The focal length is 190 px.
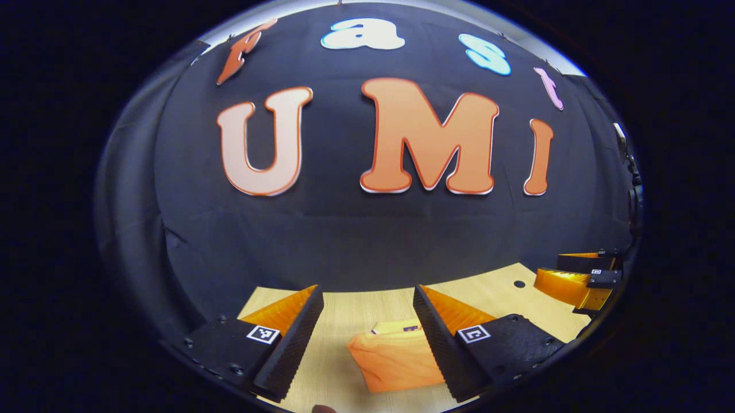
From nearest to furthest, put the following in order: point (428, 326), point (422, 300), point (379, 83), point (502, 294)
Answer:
point (428, 326) < point (422, 300) < point (379, 83) < point (502, 294)

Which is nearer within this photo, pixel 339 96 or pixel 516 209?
pixel 339 96

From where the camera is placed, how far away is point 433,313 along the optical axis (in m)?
0.096

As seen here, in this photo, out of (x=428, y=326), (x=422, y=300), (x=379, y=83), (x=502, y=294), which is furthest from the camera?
(x=502, y=294)

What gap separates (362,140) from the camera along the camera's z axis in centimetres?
38.6

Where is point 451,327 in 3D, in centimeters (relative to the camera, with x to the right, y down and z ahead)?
(4.6, 7.4, 7.6)

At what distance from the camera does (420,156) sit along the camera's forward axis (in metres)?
0.388

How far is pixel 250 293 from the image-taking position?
1.774ft

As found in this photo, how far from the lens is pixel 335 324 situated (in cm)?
43.9

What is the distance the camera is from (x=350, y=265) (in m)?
0.527

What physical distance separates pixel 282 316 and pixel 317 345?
42.7 cm

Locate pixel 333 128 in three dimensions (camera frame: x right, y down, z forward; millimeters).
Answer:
(-79, -216, 379)

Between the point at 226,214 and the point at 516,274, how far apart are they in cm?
108.8

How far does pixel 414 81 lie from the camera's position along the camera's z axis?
13.26 inches

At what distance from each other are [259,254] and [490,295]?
2.536 ft

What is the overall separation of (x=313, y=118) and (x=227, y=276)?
660mm

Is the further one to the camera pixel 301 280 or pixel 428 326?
pixel 301 280

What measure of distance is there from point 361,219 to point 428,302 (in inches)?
14.36

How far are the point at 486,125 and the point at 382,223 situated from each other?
420 millimetres

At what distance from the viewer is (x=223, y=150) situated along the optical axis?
40.1 cm

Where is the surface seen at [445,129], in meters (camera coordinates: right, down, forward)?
(0.181, -0.218, 0.366)

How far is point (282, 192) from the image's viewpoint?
444 mm

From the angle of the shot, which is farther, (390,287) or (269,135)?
(390,287)
